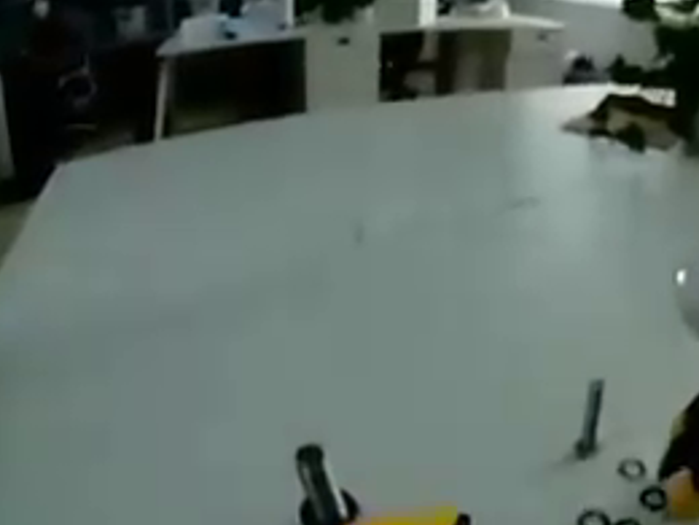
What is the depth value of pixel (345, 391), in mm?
420
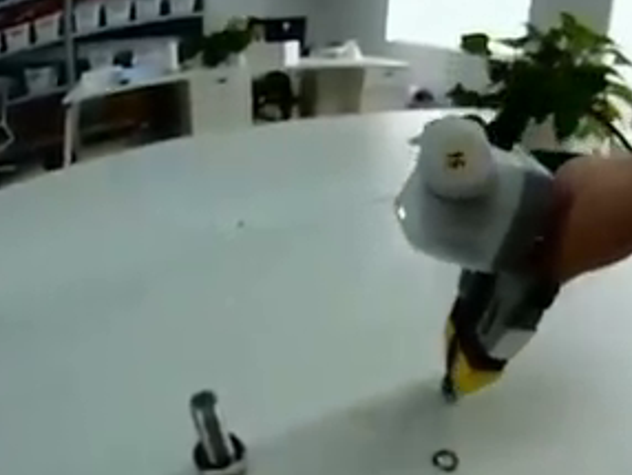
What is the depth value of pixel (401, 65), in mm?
3255
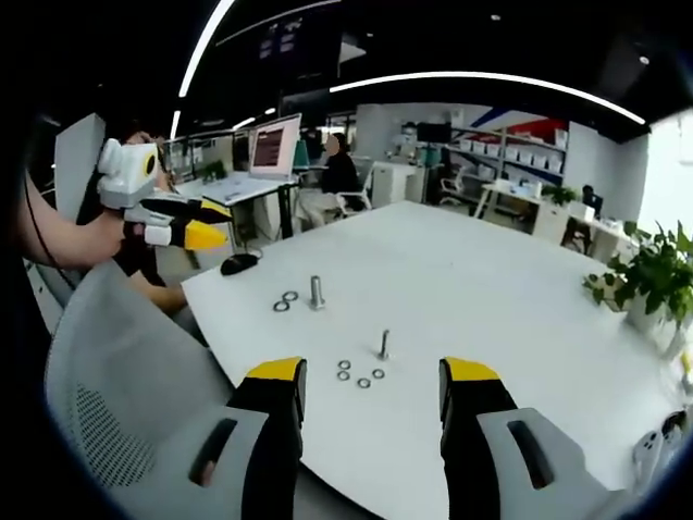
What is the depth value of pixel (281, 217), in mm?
1000
